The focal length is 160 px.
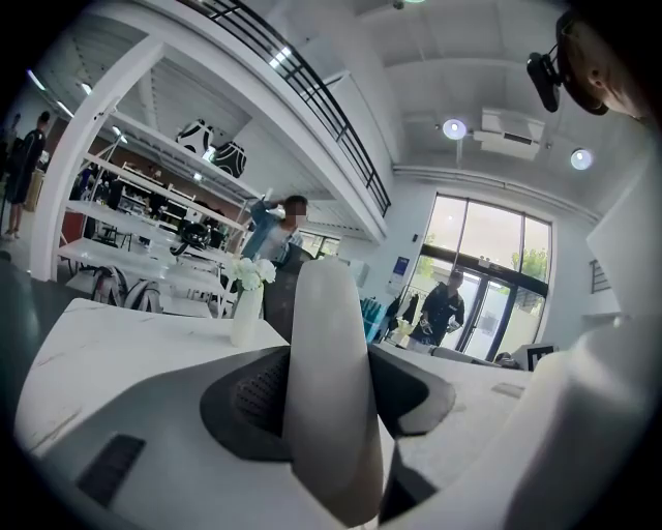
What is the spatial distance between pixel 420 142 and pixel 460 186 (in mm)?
1812

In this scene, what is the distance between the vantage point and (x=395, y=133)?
3.410 m

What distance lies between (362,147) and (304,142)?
1.692 metres

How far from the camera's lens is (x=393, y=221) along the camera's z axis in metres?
4.177

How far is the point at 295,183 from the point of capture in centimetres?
324.9

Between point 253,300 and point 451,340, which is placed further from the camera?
point 451,340

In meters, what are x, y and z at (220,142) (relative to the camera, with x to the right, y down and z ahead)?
(-2.125, -2.425, 2.212)

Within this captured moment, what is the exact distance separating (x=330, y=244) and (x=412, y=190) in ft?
10.360

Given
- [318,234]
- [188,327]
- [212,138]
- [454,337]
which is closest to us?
[188,327]

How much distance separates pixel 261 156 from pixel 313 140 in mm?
1410

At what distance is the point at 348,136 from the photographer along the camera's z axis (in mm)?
2423

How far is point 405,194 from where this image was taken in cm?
418.7

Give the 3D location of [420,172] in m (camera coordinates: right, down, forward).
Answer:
(2.628, -2.693, 3.730)

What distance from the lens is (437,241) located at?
3.625m

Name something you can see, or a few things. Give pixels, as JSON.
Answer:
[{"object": "handset", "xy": [328, 392]}]

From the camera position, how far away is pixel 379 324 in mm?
3006

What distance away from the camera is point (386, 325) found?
3.515m

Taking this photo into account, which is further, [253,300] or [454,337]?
[454,337]
